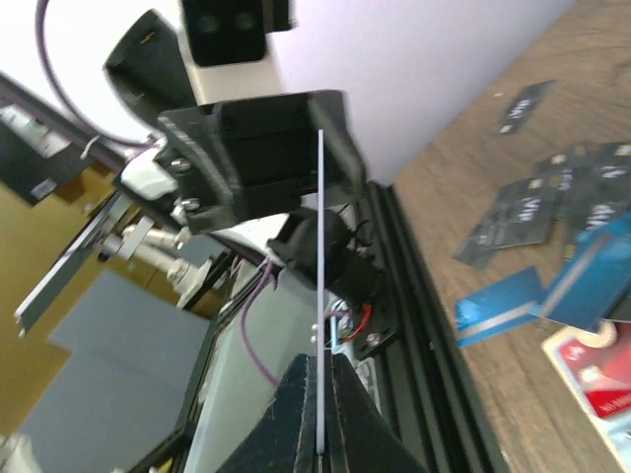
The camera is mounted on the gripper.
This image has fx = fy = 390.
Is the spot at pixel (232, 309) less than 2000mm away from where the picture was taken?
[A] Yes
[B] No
A
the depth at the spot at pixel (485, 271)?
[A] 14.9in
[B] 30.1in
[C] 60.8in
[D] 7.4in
A
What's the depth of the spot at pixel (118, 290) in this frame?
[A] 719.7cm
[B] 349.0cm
B
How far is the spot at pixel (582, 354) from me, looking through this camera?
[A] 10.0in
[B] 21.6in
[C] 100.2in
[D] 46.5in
A
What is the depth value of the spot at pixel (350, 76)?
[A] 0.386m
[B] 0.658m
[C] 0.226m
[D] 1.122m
B
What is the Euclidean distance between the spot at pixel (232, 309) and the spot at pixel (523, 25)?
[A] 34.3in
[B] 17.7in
A
